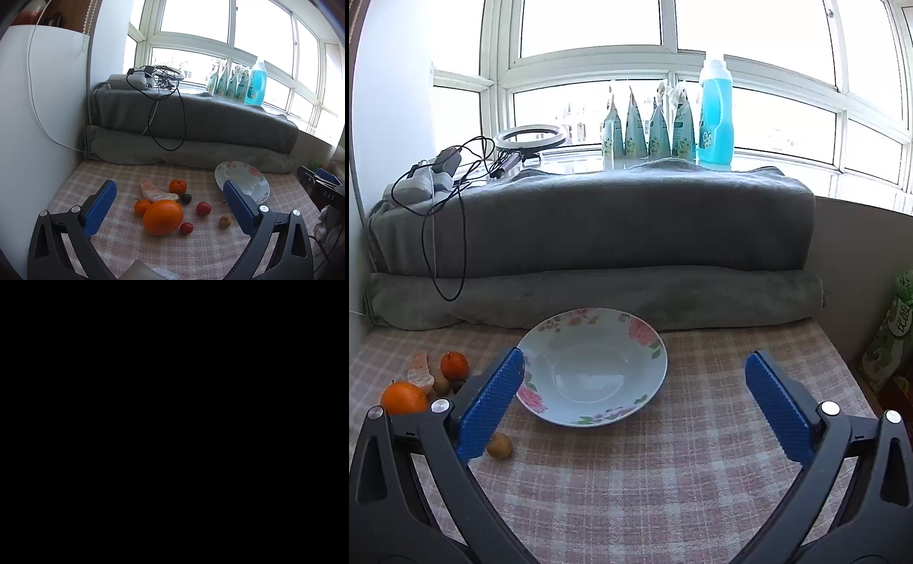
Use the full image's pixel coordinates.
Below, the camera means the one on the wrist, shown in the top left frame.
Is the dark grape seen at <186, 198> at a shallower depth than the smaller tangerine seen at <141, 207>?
no
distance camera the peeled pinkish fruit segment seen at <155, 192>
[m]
0.277 metres
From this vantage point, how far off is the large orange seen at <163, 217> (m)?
0.190 metres
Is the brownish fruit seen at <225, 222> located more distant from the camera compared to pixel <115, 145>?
no
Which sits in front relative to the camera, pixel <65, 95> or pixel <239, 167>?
pixel <65, 95>
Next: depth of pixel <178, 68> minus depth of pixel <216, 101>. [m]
0.638 metres
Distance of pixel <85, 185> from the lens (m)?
0.279 metres
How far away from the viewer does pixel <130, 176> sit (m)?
0.335 metres
